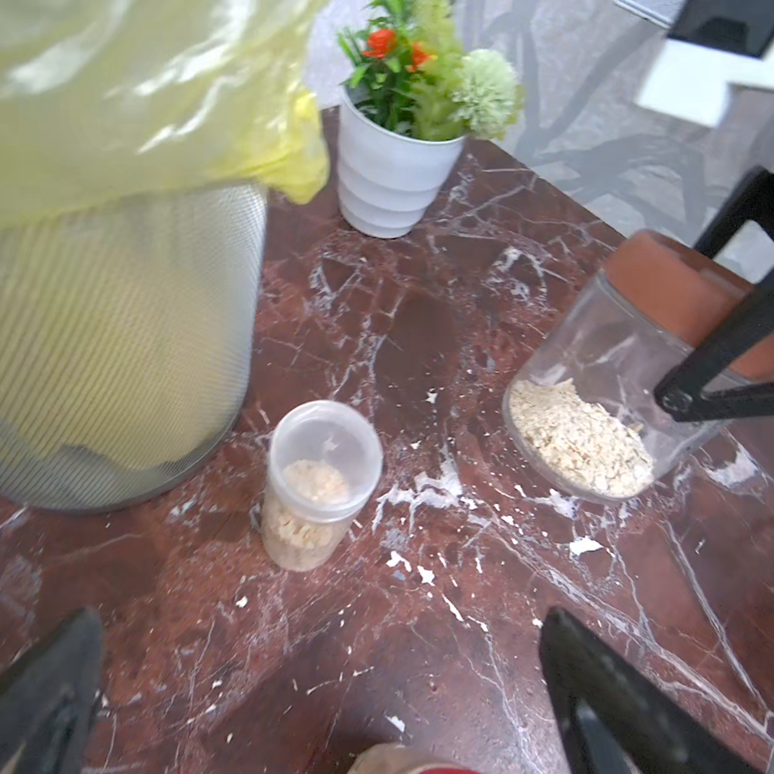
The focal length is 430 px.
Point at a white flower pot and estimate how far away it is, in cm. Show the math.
Pixel: (395, 170)
Endpoints: (357, 229), (396, 133)
Size in pixels = √((396 − 357)² + (229 − 133)²) = 104 px
Actual size ≈ 10.5 cm
Distance from the camera = focal length × actual size / size in pixels = 430 × 10.5 / 104 = 43.4 cm
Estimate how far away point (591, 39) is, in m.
0.551
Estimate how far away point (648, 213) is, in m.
0.586
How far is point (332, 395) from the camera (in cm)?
37.0
